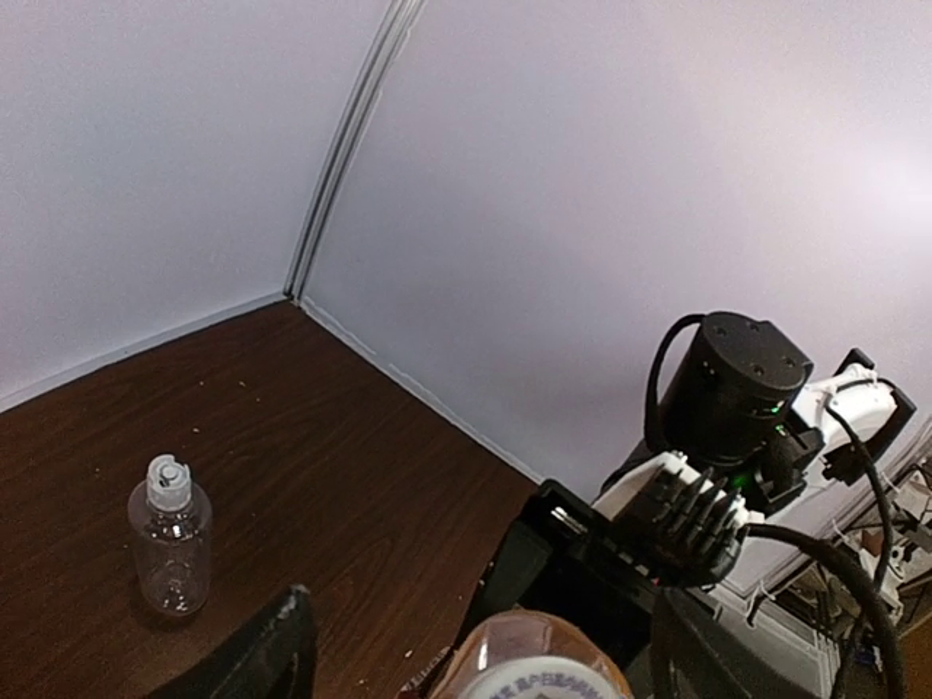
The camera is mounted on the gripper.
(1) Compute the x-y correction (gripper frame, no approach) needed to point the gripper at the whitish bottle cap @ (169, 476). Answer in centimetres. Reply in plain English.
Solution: Aligning the claw with the whitish bottle cap @ (169, 476) in the tool frame takes 21.1 centimetres to the left and 9.8 centimetres down.
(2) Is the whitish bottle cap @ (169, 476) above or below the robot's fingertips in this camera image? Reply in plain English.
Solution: In the camera image, the whitish bottle cap @ (169, 476) is above the robot's fingertips.
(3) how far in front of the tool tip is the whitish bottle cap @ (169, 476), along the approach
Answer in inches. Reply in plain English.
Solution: The gripper's remaining advance to be level with the whitish bottle cap @ (169, 476) is 6.2 inches.
